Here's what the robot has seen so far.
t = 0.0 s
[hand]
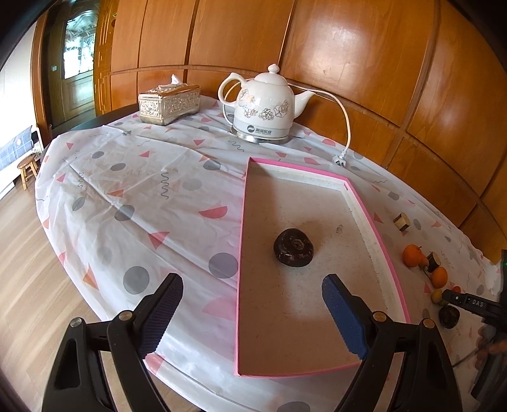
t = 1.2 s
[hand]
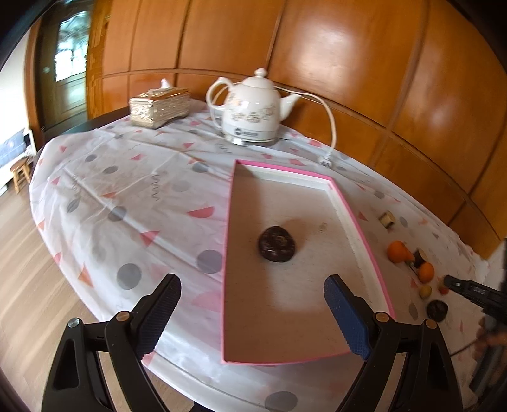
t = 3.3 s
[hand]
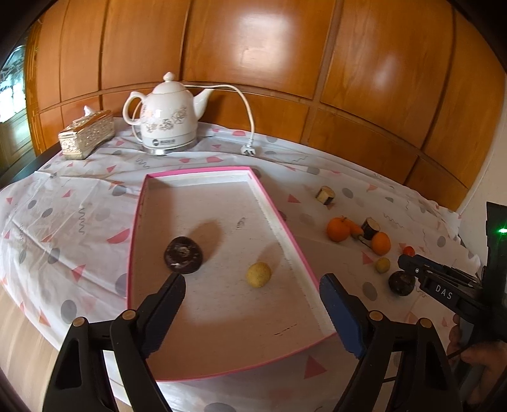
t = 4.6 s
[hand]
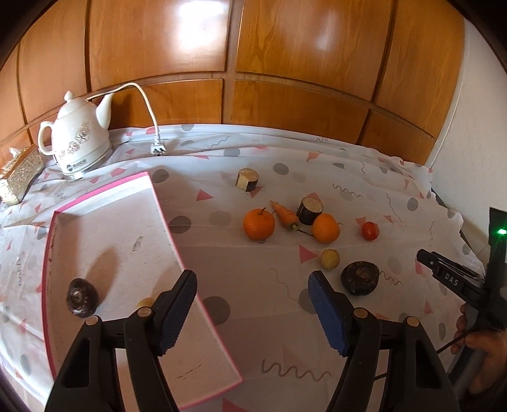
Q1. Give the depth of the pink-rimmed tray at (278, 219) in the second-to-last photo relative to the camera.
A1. About 25.7cm.

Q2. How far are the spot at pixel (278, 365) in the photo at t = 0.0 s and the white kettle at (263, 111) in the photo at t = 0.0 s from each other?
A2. 44.3cm

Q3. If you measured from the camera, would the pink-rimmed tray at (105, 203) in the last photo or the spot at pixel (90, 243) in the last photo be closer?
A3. The spot at pixel (90, 243) in the last photo is the nearer one.

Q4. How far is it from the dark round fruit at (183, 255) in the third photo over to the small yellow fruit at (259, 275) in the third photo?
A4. It's about 8.4cm.

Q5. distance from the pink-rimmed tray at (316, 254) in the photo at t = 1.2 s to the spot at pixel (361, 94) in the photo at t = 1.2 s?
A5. It comes to 45.8cm.

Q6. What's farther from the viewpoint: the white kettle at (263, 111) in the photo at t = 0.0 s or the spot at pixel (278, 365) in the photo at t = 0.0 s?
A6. The white kettle at (263, 111) in the photo at t = 0.0 s, it's more distant.

